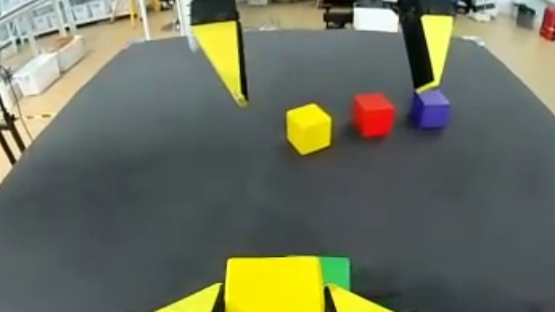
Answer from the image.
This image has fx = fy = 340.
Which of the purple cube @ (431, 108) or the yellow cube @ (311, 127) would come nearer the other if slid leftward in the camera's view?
the purple cube
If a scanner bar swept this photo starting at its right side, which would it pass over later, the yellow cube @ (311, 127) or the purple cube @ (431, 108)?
the yellow cube
